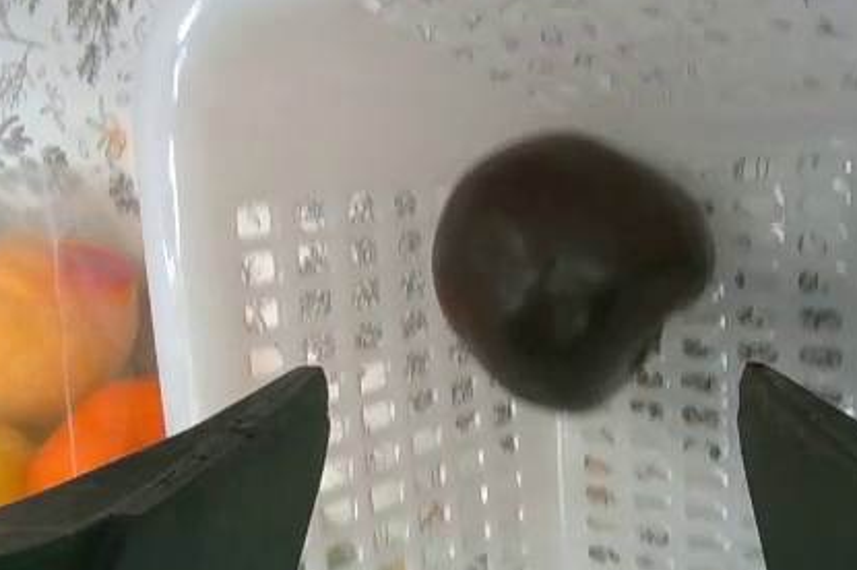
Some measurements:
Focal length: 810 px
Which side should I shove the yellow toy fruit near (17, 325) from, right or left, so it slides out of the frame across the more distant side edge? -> left
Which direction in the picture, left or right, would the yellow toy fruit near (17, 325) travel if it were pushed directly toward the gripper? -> right
